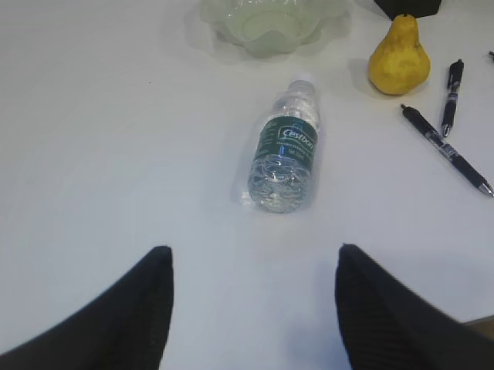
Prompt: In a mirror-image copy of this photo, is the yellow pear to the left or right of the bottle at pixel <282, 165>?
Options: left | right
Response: left

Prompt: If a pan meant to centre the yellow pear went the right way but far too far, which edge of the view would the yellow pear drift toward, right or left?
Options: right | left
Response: left

